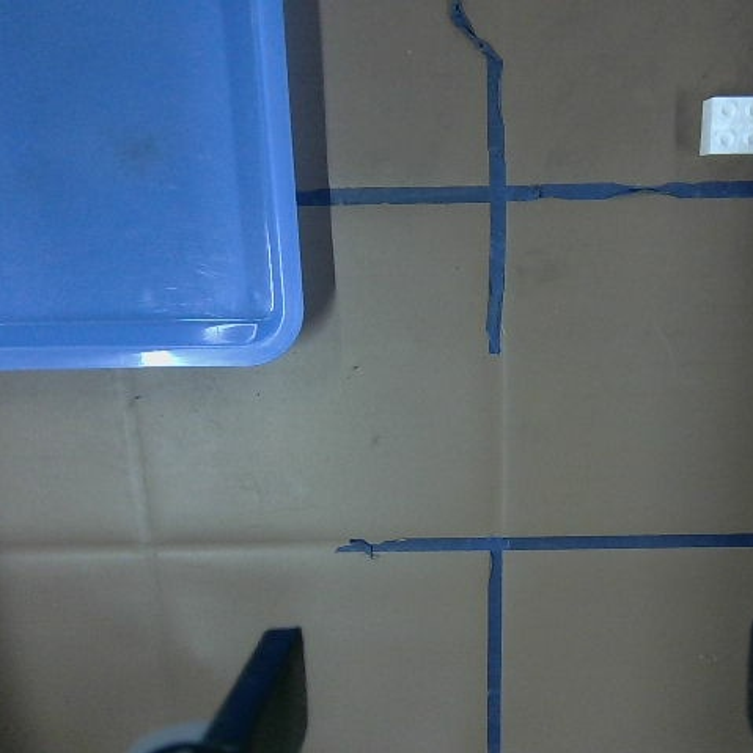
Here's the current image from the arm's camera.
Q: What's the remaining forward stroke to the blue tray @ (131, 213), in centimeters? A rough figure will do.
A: Approximately 31 cm.
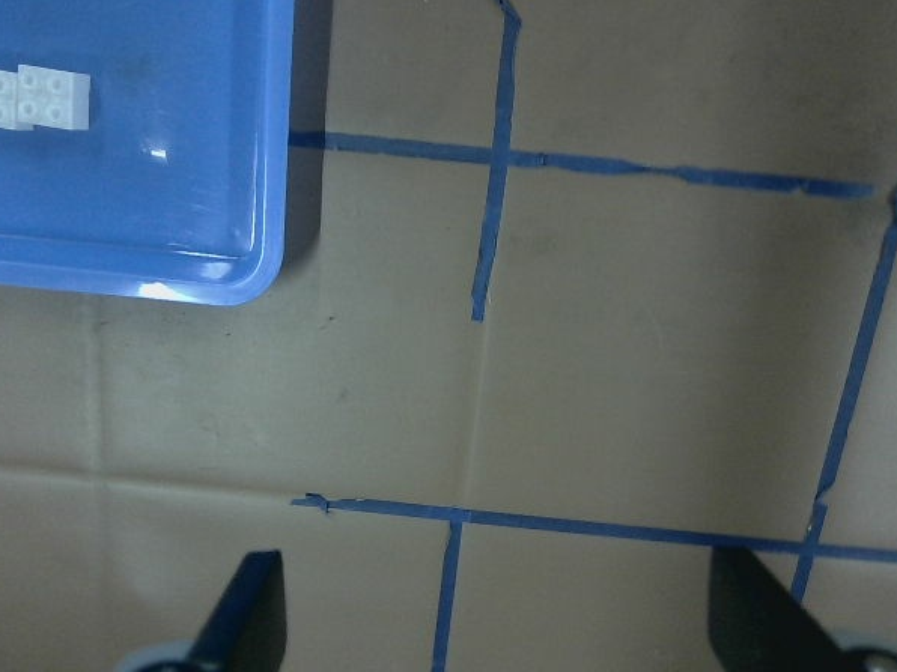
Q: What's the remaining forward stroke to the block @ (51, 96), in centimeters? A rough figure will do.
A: Approximately 25 cm.
